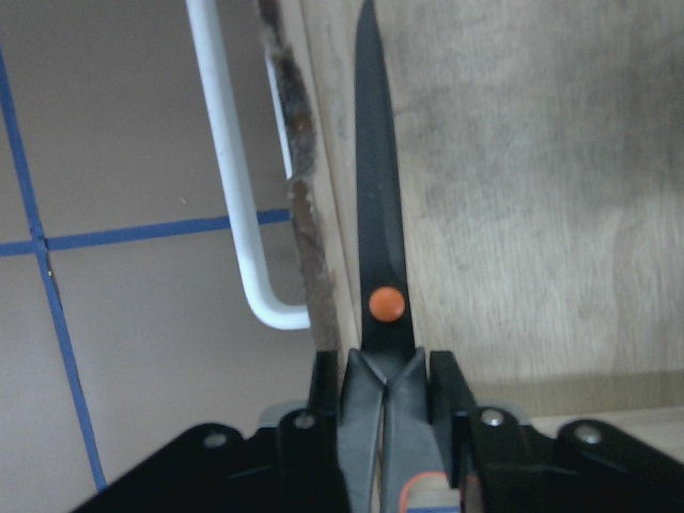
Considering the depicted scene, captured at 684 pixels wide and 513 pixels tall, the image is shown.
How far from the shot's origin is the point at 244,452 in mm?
105

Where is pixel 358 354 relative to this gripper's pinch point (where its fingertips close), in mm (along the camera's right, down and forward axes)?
(-9, -10, -13)

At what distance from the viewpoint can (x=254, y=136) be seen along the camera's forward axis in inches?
13.43

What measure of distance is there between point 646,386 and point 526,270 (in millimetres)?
78

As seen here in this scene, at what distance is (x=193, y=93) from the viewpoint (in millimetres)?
338

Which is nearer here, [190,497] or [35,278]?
[190,497]

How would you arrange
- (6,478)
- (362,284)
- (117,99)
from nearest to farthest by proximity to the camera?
(362,284), (117,99), (6,478)

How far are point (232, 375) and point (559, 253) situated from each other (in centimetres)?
25.3

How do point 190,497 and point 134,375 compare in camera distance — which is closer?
point 190,497

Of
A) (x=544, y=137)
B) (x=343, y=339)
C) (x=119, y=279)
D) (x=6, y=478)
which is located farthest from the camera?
(x=6, y=478)

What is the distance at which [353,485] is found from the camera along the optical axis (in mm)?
151

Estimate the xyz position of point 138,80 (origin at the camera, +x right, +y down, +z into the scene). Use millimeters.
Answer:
(-144, -119, 339)

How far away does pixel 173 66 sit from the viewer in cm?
33.6

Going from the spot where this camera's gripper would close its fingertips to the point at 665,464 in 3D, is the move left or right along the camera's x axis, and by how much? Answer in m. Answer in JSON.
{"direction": "right", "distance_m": 0.047}

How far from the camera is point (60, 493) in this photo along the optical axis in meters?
0.404

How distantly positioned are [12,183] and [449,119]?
31.8cm

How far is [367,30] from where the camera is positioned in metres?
0.137

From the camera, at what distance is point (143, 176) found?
351 mm

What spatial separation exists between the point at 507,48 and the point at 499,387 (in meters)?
0.154

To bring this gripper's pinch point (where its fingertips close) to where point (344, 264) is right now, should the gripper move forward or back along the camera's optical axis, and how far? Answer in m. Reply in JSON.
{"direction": "forward", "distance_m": 0.028}

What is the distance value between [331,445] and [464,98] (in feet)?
0.548

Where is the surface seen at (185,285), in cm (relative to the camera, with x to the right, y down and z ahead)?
(-12.0, 2.2, 36.4)

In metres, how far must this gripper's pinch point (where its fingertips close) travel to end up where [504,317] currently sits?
0.095

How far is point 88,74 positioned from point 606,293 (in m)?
0.346

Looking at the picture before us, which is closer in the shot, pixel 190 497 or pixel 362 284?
pixel 190 497

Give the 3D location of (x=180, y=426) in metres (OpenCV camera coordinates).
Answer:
(-0.132, 0.133, 0.385)

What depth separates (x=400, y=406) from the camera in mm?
146
